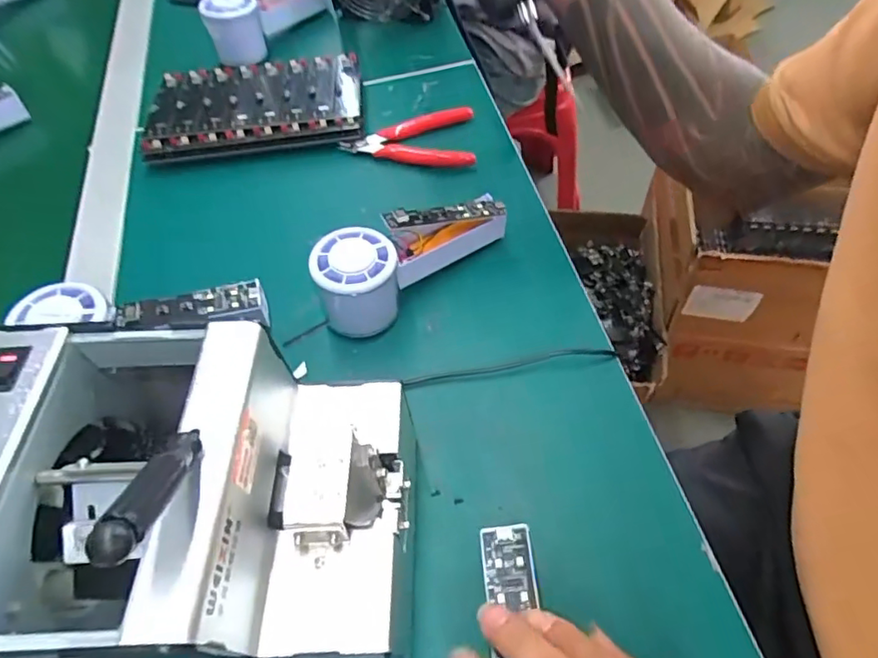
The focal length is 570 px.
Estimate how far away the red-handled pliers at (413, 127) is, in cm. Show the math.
Edge pixels: (340, 147), (473, 112)
Physical size across the line of sight ≈ 12.6 cm
Apparent size = √((473 − 340)² + (147 − 112)²) = 138 px
Depth = focal length × physical size ÷ apparent size = 570 × 12.6 ÷ 138 = 52.0 cm
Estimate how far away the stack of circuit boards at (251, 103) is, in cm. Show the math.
Edge pixels: (144, 122), (362, 95)
Physical size across the line of sight ≈ 20.8 cm
Apparent size = √((362 − 144)² + (122 − 95)²) = 220 px
Depth = focal length × physical size ÷ apparent size = 570 × 20.8 ÷ 220 = 53.9 cm
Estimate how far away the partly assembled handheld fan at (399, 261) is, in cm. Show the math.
Edge pixels: (311, 279), (506, 216)
Physical size across the line of sight ≈ 14.9 cm
Apparent size = √((506 − 311)² + (279 − 216)²) = 205 px
Depth = focal length × physical size ÷ apparent size = 570 × 14.9 ÷ 205 = 41.4 cm
